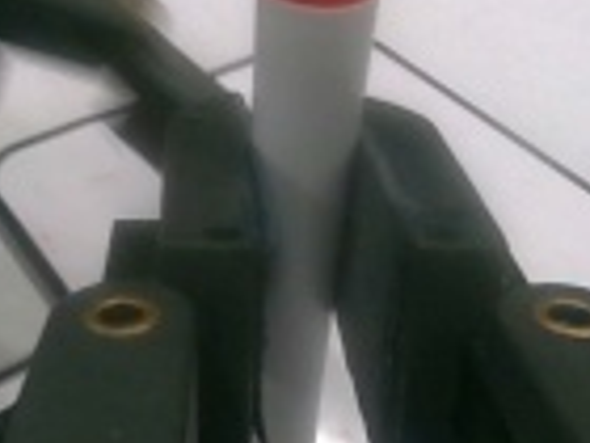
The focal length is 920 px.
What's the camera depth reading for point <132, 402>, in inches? 2.4 inches
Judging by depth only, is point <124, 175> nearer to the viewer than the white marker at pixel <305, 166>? No
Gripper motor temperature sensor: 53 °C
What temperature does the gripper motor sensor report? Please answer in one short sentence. The gripper motor sensor reports a temperature of 53 °C.
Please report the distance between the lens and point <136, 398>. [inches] 2.4 inches
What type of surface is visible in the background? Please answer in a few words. Pale tiles with dark joints
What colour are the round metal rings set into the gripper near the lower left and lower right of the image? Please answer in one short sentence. The round metal rings are a brass-like gold colour.
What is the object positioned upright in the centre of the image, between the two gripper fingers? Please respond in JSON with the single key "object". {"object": "a slender cylindrical item resembling a marker"}
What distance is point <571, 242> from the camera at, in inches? 11.1 inches
